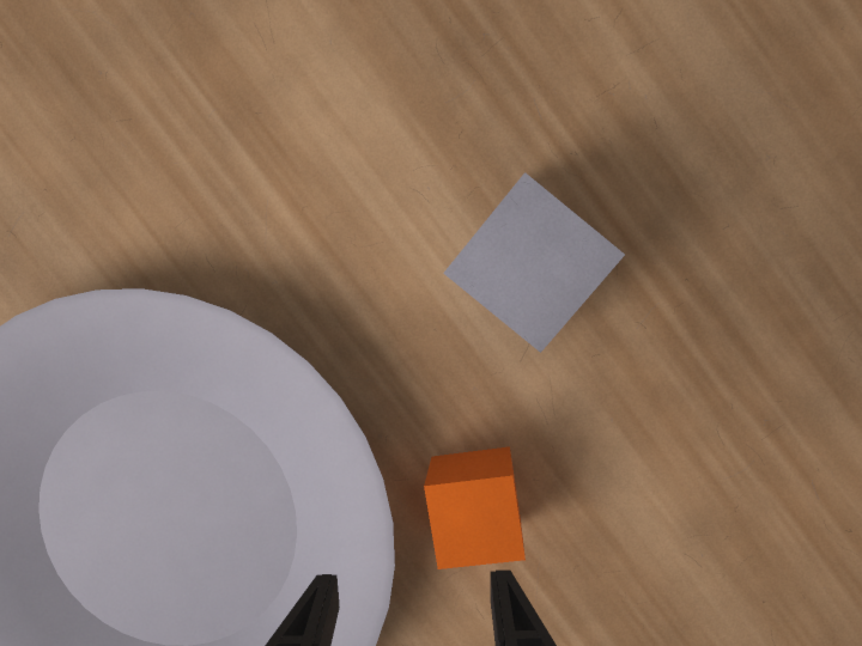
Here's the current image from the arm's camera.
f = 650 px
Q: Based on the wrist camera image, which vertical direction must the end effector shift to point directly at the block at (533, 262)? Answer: up
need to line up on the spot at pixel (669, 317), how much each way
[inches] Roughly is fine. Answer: right by 3 in / up by 2 in
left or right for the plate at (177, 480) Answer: left
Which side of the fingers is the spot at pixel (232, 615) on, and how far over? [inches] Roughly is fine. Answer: left by 3 in
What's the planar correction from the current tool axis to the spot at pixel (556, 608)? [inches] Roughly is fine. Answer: right by 2 in / down by 2 in
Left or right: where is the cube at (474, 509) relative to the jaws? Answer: right
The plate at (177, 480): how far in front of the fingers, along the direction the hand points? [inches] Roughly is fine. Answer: 3 in
